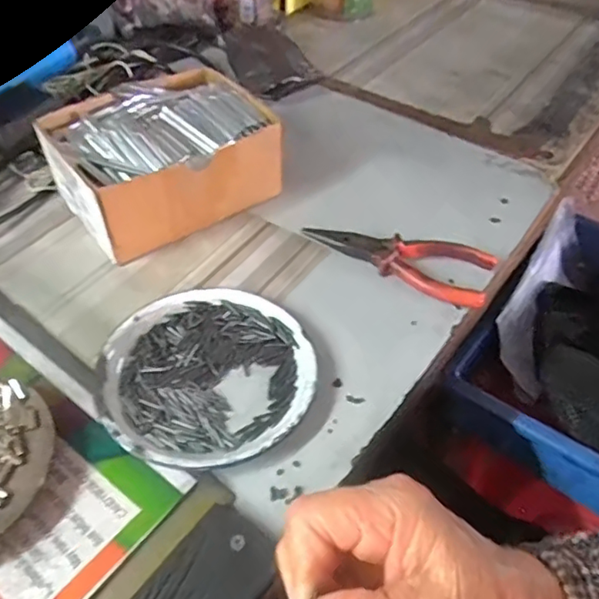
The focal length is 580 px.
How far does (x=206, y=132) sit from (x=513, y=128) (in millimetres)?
331

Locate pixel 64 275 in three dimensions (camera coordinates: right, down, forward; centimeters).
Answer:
(-17.9, -1.8, 44.3)

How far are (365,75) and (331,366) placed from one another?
449 mm

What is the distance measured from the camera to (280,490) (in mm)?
329

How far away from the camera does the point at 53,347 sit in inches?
15.36

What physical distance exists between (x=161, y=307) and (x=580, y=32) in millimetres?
667

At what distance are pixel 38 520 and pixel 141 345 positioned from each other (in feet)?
0.40

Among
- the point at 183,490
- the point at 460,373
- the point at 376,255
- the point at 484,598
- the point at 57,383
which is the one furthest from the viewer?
the point at 460,373

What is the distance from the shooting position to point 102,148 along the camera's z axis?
1.478 ft

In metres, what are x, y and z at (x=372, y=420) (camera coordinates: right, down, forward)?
(0.045, 0.075, 0.358)

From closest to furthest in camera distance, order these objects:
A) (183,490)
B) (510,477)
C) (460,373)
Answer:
1. (183,490)
2. (460,373)
3. (510,477)

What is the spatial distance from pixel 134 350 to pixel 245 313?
7.9 centimetres

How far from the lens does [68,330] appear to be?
15.82 inches

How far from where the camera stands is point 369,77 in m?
0.70

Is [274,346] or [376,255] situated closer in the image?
[274,346]

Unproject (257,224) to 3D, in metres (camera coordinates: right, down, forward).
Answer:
(-0.035, -0.062, 0.483)

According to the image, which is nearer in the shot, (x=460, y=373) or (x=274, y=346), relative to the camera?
(x=274, y=346)

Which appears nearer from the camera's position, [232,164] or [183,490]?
[183,490]

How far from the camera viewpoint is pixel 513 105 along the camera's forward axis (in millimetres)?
662

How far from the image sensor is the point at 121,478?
327mm

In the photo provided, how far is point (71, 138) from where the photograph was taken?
45.1cm

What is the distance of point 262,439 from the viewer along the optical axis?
339 millimetres

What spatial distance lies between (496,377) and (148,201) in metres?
0.35
